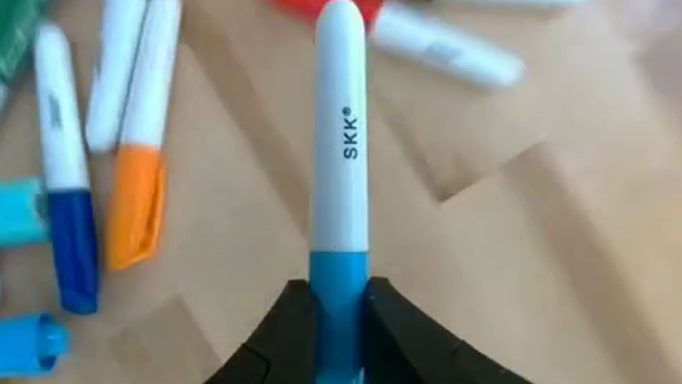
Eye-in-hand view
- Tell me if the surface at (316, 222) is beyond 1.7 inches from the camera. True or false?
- True.
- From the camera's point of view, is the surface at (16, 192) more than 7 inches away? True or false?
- False.
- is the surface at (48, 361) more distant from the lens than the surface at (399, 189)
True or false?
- False.
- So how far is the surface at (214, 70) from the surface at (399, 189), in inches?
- 2.8 inches.
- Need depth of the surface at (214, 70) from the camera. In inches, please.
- 6.4 inches.
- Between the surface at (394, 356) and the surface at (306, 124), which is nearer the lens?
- The surface at (394, 356).
